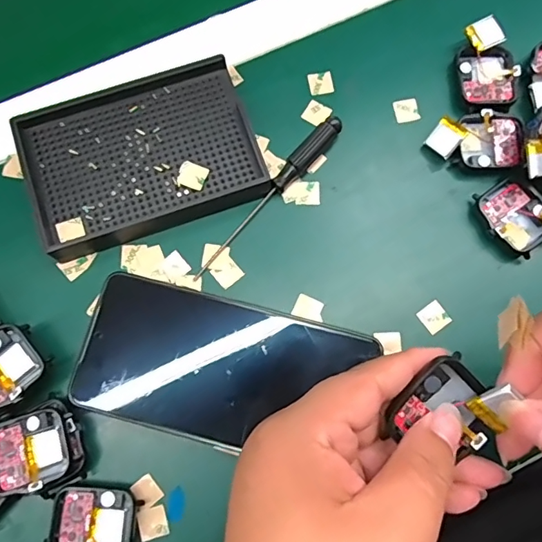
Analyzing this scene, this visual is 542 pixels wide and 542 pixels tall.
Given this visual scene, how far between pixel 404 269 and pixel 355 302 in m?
0.037

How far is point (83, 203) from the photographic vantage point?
28.8 cm

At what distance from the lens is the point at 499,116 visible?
305 mm

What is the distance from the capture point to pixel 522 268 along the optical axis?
0.294 m

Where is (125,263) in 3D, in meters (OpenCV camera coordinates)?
(-0.088, -0.004, 0.294)

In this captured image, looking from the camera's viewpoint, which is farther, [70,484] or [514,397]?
[70,484]

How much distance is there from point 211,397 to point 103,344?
0.068m

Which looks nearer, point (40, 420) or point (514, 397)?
point (514, 397)

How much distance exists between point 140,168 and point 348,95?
0.145 m

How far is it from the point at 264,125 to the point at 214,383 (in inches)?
6.53

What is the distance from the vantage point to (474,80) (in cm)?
31.3

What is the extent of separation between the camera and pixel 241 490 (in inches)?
7.23

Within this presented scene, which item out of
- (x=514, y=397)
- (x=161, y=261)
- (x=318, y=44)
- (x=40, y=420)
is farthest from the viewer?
(x=318, y=44)

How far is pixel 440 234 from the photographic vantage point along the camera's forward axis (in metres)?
0.300

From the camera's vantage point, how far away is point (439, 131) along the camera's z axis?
30.2cm

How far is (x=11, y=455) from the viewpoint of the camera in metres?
0.254

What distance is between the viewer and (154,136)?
29.8 centimetres

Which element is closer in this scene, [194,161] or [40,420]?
[40,420]

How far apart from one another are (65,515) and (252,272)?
165 millimetres

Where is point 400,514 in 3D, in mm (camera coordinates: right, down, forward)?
(43, 80, 160)

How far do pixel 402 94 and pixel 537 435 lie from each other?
22.7 cm

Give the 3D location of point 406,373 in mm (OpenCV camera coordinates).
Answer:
(57, 43, 203)

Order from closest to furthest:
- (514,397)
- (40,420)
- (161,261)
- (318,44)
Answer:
1. (514,397)
2. (40,420)
3. (161,261)
4. (318,44)
